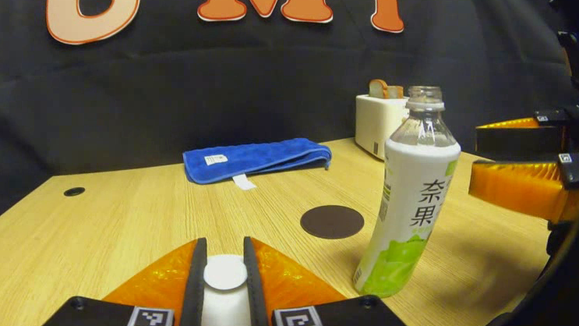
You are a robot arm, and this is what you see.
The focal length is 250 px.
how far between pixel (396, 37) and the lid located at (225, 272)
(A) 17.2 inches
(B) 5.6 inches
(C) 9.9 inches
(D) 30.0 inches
D
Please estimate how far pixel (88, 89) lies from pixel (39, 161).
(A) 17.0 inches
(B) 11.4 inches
B
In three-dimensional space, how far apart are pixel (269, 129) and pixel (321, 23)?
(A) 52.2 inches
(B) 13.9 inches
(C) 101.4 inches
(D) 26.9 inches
B
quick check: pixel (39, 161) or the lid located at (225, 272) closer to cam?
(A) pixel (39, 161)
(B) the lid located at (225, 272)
B
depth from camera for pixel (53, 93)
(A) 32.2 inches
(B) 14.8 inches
B
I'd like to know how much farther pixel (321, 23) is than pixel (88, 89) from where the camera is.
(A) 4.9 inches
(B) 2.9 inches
A
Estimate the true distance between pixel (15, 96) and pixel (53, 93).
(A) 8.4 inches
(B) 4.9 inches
B
